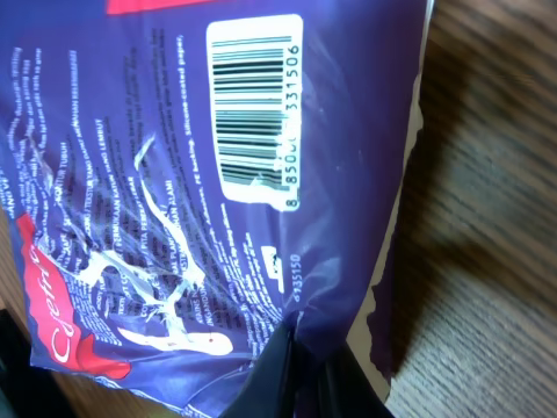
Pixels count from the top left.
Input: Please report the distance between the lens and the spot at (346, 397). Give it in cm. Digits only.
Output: 6.0
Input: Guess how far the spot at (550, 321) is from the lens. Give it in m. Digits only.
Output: 0.094
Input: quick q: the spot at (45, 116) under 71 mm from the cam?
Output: No
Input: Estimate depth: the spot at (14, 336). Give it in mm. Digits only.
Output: 303
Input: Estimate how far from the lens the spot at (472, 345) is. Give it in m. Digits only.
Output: 0.107
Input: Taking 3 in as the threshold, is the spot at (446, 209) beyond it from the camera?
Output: Yes
